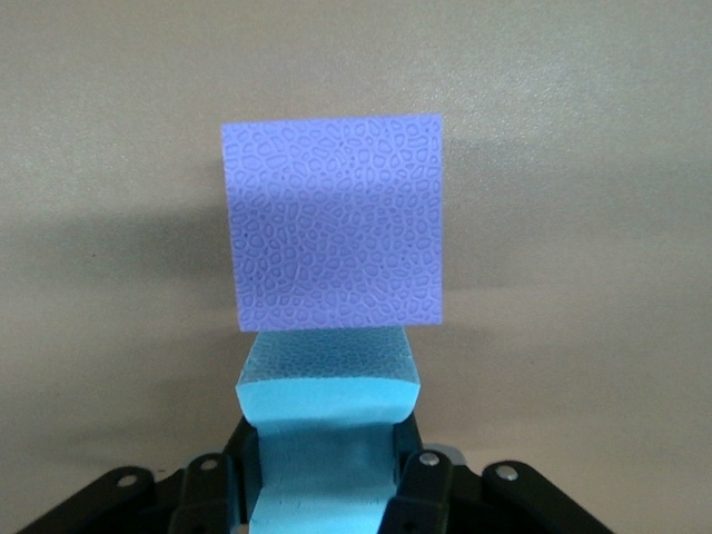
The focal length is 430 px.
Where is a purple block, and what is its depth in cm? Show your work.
Position in the image: (335, 199)
Opposite edges: (230, 227), (440, 219)
Size in pixels = sqrt((440 - 230)^2 + (227 - 219)^2) = 210 px
Real size ≈ 5.8 cm
Distance from the camera = focal length * real size / size in pixels = 430 * 5.8 / 210 = 11.9 cm
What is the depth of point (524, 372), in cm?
19.5
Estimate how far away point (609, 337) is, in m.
0.191
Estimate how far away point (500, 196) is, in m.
0.178
